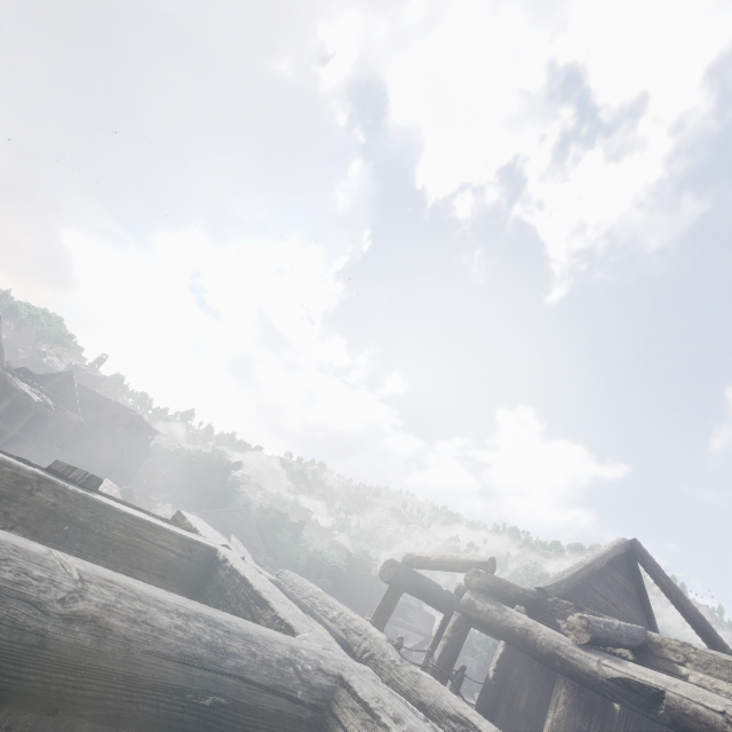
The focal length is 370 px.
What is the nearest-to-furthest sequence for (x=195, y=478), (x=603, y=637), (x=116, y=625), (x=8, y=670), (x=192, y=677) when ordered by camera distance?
(x=8, y=670), (x=116, y=625), (x=192, y=677), (x=603, y=637), (x=195, y=478)

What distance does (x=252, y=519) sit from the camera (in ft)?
131

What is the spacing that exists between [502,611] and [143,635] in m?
7.52

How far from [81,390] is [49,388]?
5.04 metres

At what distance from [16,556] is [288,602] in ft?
7.65

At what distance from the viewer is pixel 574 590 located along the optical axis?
1023 centimetres

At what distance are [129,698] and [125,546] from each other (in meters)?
2.55

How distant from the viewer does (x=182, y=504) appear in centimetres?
4869

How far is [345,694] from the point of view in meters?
1.88

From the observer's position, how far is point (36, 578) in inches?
50.6

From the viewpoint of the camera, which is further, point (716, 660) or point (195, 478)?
point (195, 478)

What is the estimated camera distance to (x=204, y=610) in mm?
1725

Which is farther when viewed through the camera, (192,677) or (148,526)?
(148,526)

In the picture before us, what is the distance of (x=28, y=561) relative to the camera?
1311mm

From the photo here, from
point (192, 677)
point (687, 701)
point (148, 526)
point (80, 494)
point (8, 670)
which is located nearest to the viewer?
point (8, 670)

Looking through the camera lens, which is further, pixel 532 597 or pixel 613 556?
pixel 613 556

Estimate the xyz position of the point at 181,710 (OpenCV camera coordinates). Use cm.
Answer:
(-74, 138, 146)

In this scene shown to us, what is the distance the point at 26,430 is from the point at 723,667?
4339 cm

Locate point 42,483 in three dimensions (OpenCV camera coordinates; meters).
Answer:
(-2.77, 1.01, 3.14)

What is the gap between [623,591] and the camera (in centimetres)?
1183

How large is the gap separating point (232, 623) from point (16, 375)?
4083 cm

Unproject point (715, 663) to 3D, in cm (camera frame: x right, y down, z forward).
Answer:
(594, 507, 623)

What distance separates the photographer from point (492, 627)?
693 centimetres
